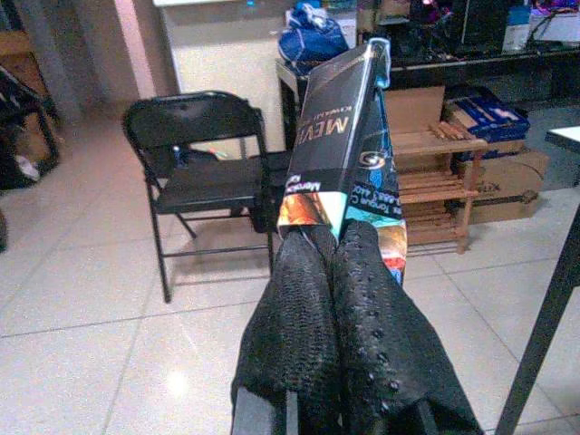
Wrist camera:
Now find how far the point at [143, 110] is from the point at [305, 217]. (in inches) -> As the crow flies, the point at [305, 217] to the point at [143, 110] is 44 in.
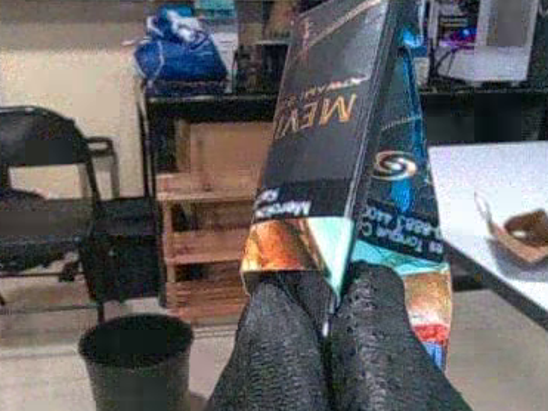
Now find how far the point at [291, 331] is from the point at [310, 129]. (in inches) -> As the crow flies, the point at [310, 129] to the point at [291, 331] is 2 in.
